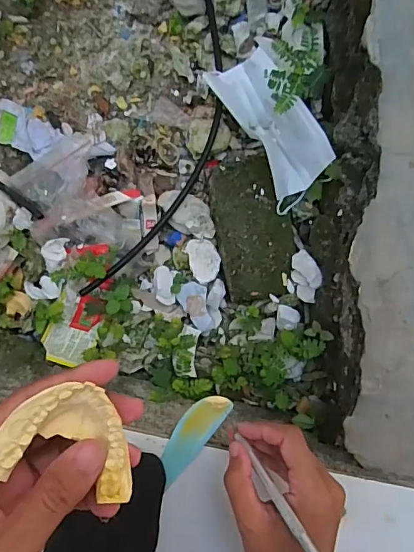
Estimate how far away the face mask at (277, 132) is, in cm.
51.0
